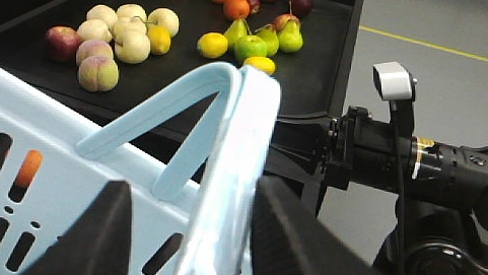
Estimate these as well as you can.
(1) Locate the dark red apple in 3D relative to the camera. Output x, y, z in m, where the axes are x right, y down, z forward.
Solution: (-0.279, -0.098, 1.053)
